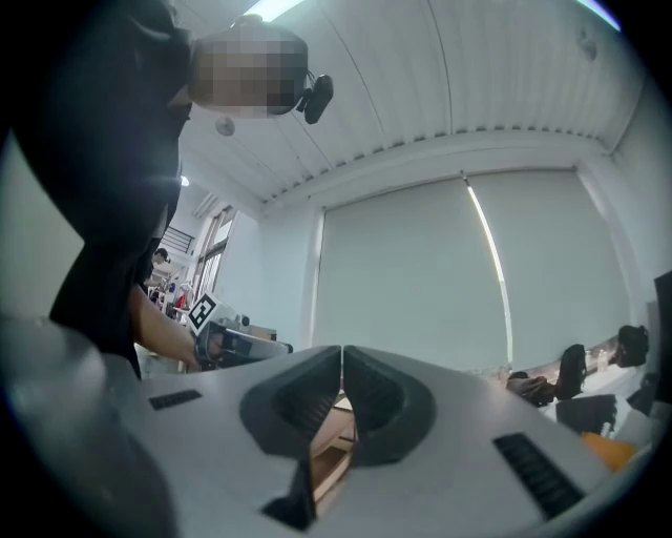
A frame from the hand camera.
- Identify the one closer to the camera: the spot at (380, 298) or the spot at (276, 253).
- The spot at (380, 298) is closest.
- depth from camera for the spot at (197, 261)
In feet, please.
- The spot at (197, 261) sits about 15.1 feet away.
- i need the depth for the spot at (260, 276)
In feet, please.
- Depth: 6.4 feet.
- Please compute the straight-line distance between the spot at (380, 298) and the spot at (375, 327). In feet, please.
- Around 0.8 feet, point to point.
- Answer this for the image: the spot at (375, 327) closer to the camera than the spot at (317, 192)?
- yep
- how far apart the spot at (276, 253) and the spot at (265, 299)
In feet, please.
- 2.0 feet
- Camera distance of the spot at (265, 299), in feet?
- About 5.8 feet.
